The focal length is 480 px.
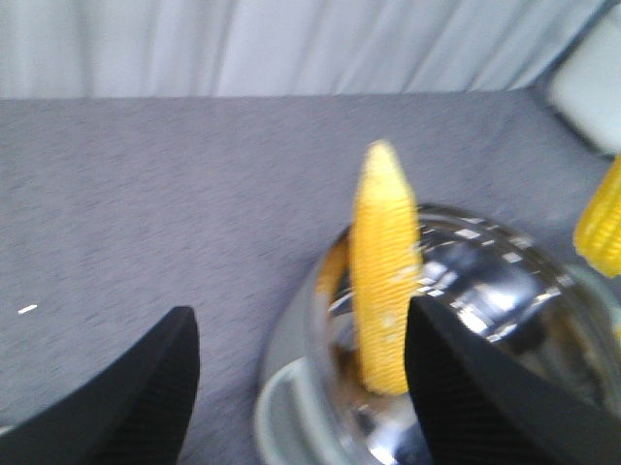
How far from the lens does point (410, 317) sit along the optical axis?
0.115m

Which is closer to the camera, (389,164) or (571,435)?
(571,435)

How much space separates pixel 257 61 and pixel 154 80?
12.7 cm

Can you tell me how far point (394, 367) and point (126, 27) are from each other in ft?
1.438

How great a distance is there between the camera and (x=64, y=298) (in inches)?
15.74

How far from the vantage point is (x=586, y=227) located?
35.5 centimetres

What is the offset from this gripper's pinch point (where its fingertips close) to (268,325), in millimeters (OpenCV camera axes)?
(-31, 73, 315)

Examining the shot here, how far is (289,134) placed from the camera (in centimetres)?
61.9

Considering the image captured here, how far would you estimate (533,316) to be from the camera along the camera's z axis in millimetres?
396

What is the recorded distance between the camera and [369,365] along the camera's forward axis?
0.341m

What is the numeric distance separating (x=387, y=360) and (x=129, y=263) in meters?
0.246

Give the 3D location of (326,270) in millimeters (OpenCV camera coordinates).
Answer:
(17, 39, 324)

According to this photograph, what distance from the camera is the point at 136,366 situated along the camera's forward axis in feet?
0.281

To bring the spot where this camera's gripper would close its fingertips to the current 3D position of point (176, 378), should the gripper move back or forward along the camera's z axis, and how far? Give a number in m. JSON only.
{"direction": "back", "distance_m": 0.022}

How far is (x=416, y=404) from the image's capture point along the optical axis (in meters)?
0.113

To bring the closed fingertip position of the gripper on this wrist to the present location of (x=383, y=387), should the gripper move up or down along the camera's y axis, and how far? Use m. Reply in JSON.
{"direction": "down", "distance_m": 0.094}

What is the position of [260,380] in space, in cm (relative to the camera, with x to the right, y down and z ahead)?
(-3.5, 14.0, 40.2)

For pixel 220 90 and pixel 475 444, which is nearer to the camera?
pixel 475 444

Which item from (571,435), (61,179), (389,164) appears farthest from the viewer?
(61,179)

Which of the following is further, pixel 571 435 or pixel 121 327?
pixel 121 327

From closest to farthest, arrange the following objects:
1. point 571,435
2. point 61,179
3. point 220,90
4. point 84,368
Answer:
point 571,435, point 84,368, point 61,179, point 220,90

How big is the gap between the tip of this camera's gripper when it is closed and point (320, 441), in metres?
0.177

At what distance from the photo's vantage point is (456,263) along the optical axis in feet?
1.357

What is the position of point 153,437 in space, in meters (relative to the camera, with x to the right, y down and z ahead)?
(-0.026, 0.040, 0.086)

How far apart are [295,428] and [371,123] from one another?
1.602 feet

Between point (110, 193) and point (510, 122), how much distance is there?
0.630 metres

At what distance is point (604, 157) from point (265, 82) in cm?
57.5
